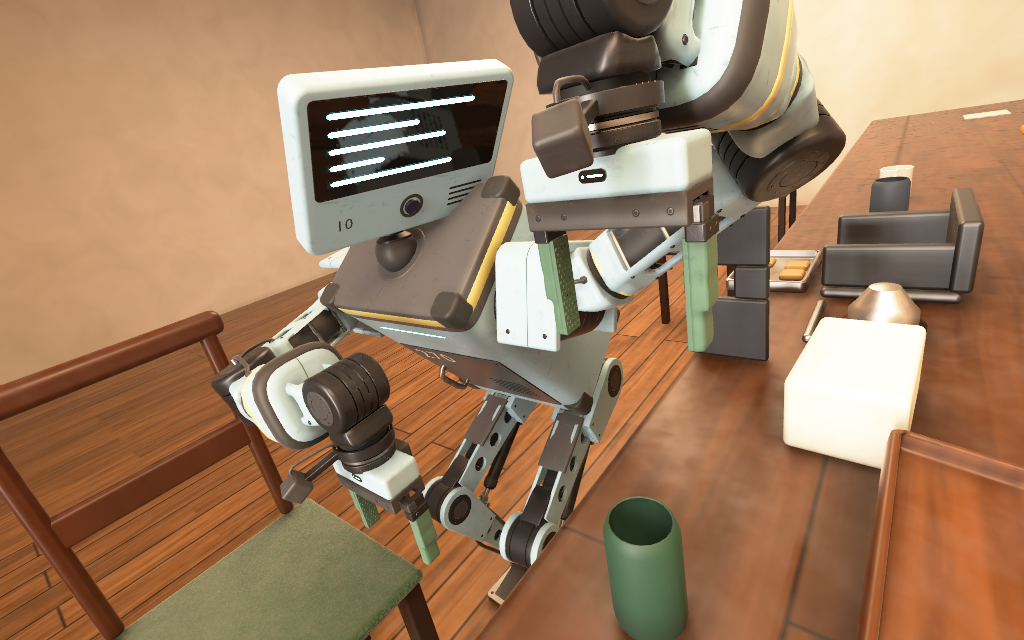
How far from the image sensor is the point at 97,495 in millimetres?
811

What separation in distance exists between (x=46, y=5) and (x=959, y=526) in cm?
590.6

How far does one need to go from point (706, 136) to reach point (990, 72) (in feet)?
16.682

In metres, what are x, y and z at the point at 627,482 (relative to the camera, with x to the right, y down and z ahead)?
(0.134, 0.188, 0.549)

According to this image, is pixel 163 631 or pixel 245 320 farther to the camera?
pixel 245 320

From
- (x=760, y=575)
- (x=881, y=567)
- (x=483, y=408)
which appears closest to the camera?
(x=881, y=567)

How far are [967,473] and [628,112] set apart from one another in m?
0.442

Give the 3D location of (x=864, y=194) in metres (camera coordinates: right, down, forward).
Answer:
(1.158, -0.412, 1.557)

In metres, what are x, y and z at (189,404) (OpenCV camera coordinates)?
(-1.986, 0.520, 2.918)

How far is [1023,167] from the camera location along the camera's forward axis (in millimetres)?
1498

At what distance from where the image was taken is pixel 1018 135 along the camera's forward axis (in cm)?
197.8

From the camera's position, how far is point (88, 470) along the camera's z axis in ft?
7.830

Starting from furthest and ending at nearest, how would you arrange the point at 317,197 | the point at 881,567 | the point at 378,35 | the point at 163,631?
the point at 378,35 > the point at 163,631 > the point at 317,197 > the point at 881,567

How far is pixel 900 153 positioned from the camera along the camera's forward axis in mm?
2097

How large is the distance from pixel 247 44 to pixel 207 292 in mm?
2594

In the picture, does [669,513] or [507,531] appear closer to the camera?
[669,513]

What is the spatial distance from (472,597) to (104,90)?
16.928 feet

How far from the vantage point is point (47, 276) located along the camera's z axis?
3.901m

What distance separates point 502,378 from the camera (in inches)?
35.57

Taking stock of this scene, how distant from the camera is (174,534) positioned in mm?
1801

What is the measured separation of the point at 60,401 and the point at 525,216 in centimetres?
426.8

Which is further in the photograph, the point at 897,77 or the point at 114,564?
the point at 897,77

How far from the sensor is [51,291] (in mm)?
3927
